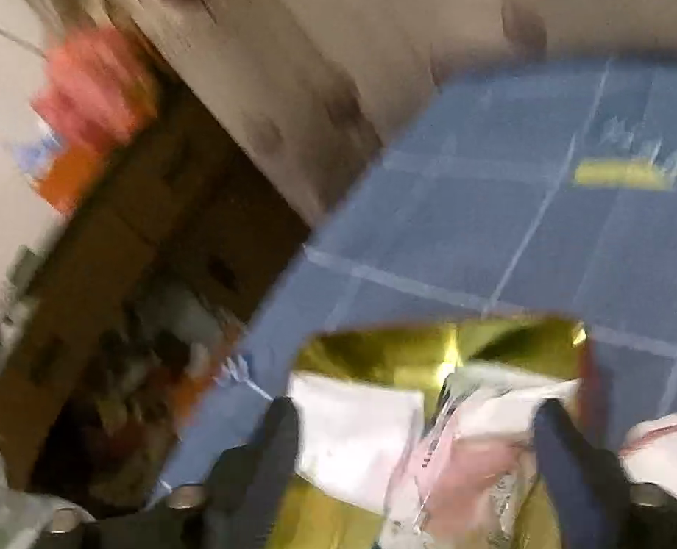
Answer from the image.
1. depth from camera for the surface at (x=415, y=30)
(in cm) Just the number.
48.1
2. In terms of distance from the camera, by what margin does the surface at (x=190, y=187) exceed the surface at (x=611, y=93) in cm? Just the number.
48.3
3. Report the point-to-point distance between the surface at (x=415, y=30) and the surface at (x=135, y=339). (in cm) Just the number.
88.5
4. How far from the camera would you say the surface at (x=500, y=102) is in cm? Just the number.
40.7
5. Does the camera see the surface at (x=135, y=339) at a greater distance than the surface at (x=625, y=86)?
yes
